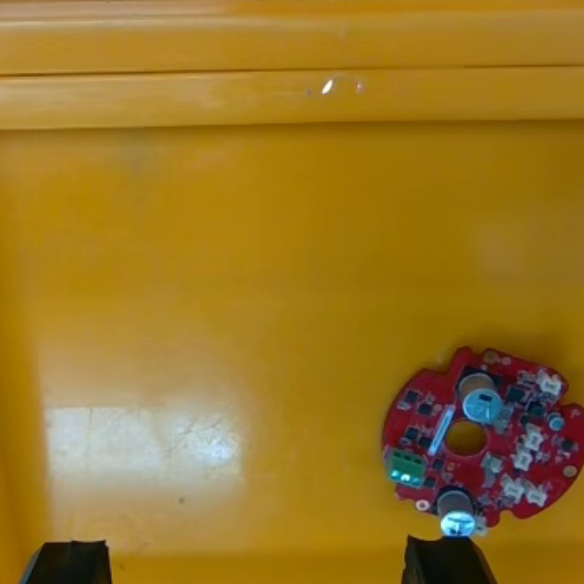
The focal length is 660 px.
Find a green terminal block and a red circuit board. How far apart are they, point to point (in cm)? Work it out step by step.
Green terminal block: at (398, 465), depth: about 30.0 cm
Red circuit board: at (506, 470), depth: about 29.7 cm
Difference in the image plane: about 4.9 cm
Depth difference = 30.0 - 29.7 = 0.3 cm
Straight-line distance = sqrt(difference in the image plane^2 + depth difference^2) = sqrt(4.9^2 + 0.3^2) = 4.9 cm
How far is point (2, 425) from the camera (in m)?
0.303
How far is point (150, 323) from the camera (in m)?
0.285
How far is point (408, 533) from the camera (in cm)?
32.9
